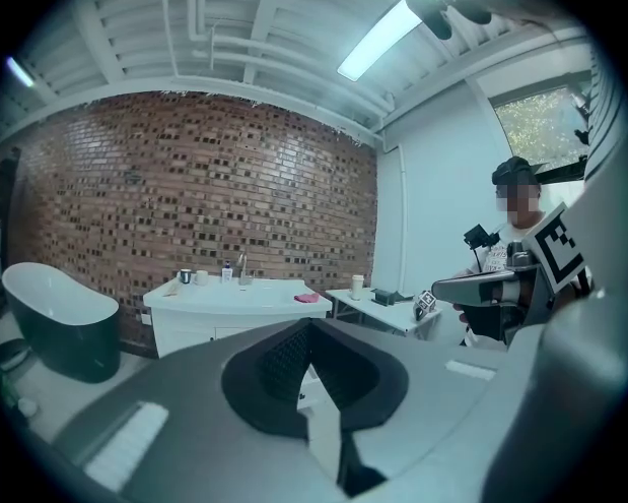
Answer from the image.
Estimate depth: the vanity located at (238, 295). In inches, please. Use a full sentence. Measured from the camera, the vanity located at (238, 295) is 34.2 in away.
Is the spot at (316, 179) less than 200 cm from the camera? Yes
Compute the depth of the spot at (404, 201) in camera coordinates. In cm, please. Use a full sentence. Looking through the camera, the spot at (404, 201) is about 138.9 cm away.
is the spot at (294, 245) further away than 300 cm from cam No
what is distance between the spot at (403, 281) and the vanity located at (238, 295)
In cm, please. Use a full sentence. The actual distance between the spot at (403, 281) and the vanity located at (238, 295) is close to 141.3 cm.
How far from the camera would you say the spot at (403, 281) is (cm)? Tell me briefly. The spot at (403, 281) is at a depth of 136.3 cm.
